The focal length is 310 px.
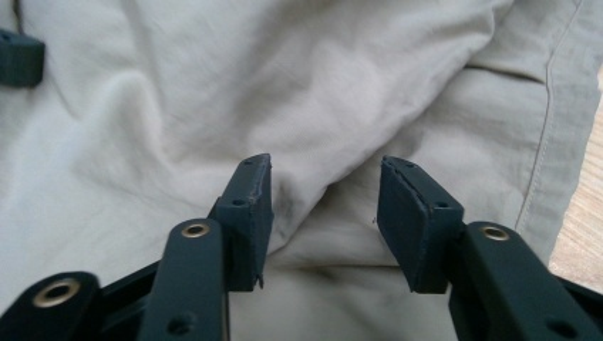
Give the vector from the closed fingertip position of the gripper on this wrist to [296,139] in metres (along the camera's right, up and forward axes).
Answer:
(-0.011, 0.019, 0.014)

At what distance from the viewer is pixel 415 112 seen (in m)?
0.12

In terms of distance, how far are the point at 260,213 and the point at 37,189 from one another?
101 millimetres

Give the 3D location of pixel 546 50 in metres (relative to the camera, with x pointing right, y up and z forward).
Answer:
(0.119, 0.058, 0.148)

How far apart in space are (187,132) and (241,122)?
0.02 m

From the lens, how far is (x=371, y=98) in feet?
0.41

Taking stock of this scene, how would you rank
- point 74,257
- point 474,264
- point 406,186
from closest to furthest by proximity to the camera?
point 474,264, point 406,186, point 74,257

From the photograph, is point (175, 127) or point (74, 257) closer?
point (74, 257)

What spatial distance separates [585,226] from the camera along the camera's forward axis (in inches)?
4.54

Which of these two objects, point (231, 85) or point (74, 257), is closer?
point (74, 257)

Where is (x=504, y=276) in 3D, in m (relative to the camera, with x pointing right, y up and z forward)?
(0.037, -0.019, 0.056)

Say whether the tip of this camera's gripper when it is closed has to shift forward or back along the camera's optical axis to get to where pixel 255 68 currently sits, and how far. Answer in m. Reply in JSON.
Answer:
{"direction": "forward", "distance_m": 0.030}

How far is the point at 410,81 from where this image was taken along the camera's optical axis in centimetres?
12.6

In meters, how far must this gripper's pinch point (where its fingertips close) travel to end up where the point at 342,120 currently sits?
0.03

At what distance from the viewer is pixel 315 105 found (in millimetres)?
131

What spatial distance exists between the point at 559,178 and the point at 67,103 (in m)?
0.22

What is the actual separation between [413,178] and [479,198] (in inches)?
1.55

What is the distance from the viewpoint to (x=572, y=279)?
107 millimetres

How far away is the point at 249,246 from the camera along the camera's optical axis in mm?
75

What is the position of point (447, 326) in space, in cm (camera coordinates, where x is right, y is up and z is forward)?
(4.4, -4.7, 9.2)

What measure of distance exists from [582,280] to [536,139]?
56 millimetres

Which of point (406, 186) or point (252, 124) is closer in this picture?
point (406, 186)

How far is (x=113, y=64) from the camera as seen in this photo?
0.15m

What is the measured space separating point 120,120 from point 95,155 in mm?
19

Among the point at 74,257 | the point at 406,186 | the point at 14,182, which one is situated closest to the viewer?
the point at 406,186

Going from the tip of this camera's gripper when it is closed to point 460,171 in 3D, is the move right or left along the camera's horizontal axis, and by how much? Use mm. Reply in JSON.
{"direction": "right", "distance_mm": 50}

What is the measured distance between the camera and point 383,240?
10.2cm
